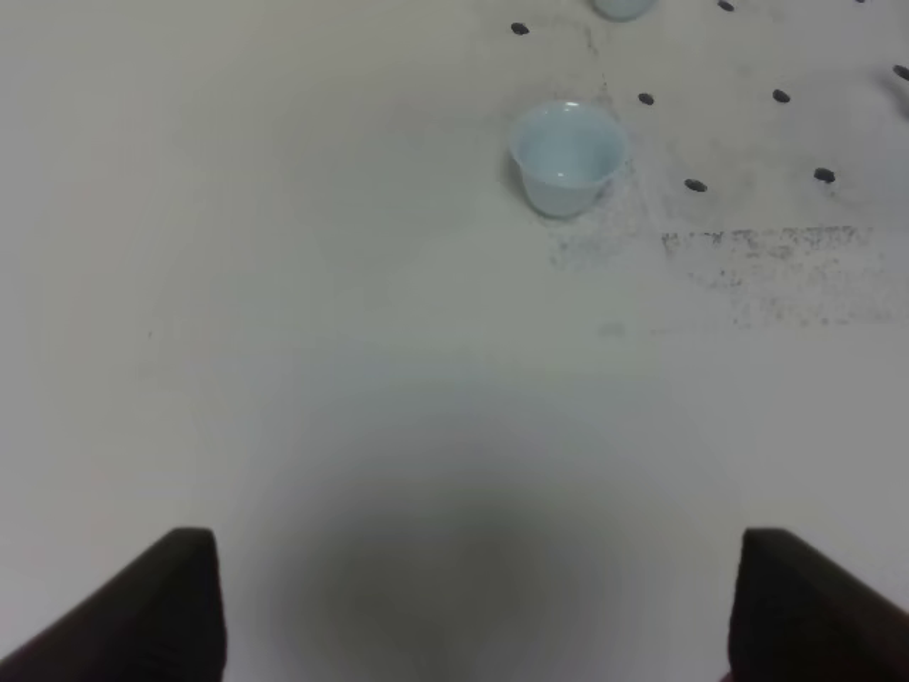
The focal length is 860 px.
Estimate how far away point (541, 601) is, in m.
0.341
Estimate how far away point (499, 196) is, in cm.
45.6
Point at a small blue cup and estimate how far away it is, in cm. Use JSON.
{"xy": [565, 145], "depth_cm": 44.6}
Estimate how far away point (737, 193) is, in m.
0.458
